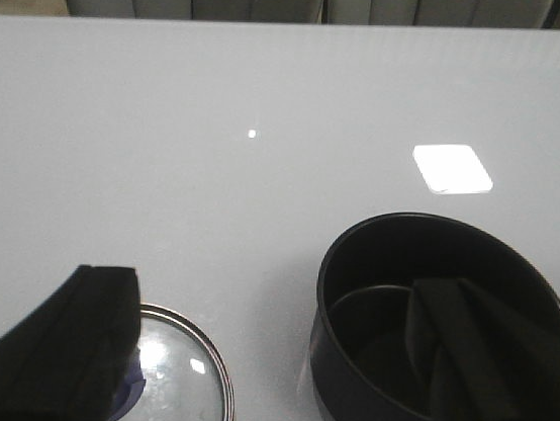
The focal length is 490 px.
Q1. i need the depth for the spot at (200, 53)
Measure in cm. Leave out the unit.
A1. 72.5

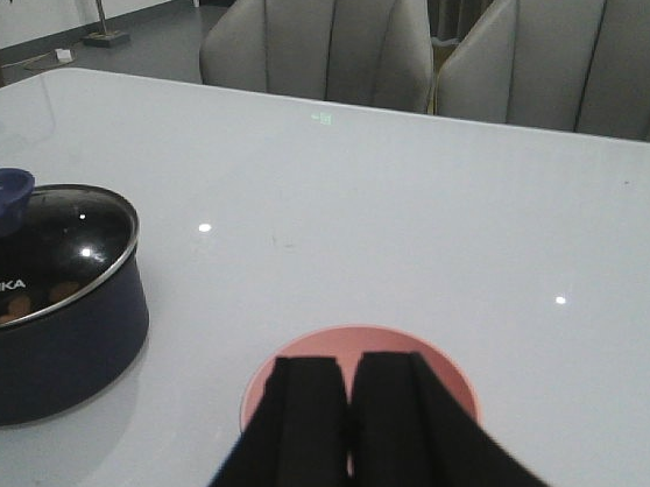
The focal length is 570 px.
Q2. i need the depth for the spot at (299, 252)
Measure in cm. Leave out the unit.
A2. 56.1

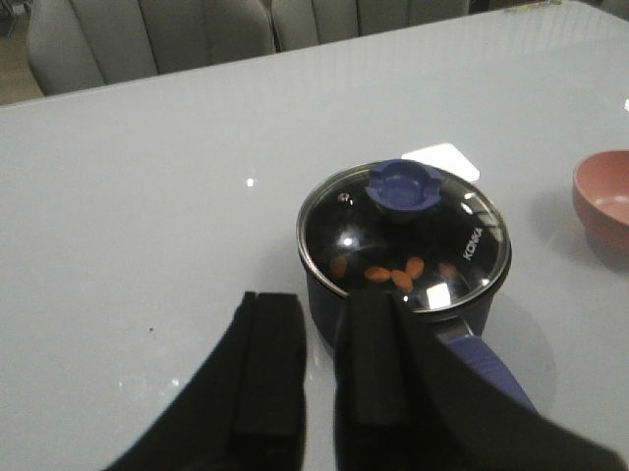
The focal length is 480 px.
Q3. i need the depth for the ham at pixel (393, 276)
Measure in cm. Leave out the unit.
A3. 36.2

